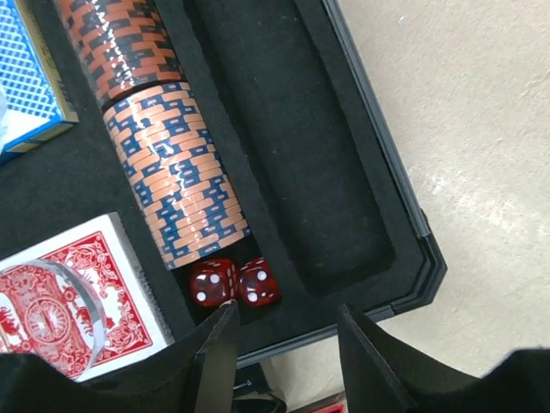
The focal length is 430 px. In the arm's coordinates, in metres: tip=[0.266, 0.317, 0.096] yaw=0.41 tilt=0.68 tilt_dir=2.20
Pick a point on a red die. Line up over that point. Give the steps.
Red die: pixel (260, 292)
Where the gripper would land: (301, 284)
Offset right in the picture ≈ -0.019 m
Offset up in the picture ≈ -0.005 m
Picture right, in the arm's axes = (cos(yaw), sin(yaw)) = (cos(0.41), sin(0.41)) = (0.917, 0.399)
Picture up, in the arm's axes = (-sin(yaw), cos(yaw)) = (-0.399, 0.917)
Move = offset right · picture right + offset up · picture up = -0.019 · (0.917, 0.399) + (-0.005) · (-0.399, 0.917) = (-0.015, -0.012) m
Target = tip + move = (0.266, 0.317) + (-0.015, -0.012) = (0.251, 0.305) m
Distance to move = √((-0.015)² + (-0.012)²) = 0.019 m
Already lined up (within 0.02 m)? 0.019 < 0.02, so yes
